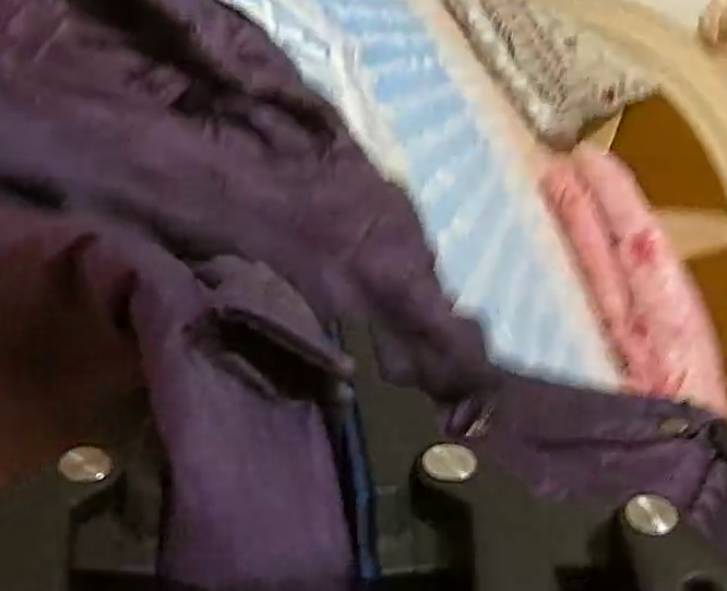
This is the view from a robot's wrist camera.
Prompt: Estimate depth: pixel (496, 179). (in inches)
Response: 40.1in

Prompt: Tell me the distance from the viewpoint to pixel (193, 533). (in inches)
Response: 3.2in

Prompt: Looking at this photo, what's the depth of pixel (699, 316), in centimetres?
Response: 105.1cm

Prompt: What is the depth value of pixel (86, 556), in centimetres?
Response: 7.3cm

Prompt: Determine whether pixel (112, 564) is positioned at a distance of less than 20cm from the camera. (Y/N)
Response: Y

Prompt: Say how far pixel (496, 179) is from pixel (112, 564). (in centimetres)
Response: 99.6cm

